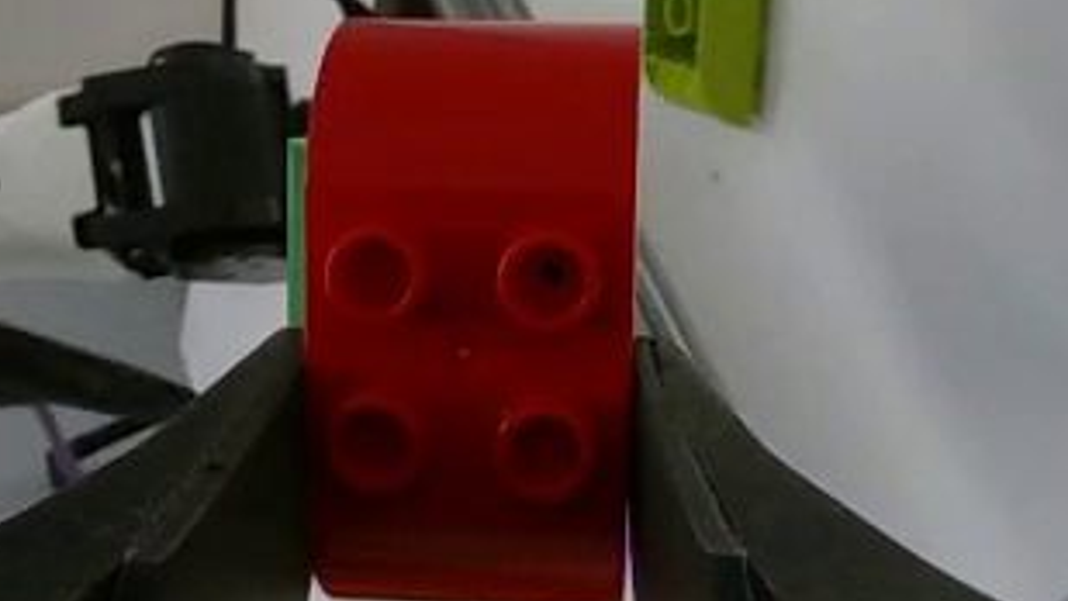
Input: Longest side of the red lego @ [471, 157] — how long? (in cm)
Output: Roughly 5.6 centimetres at its longest.
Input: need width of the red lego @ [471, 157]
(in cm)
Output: Just about 3.0 centimetres.
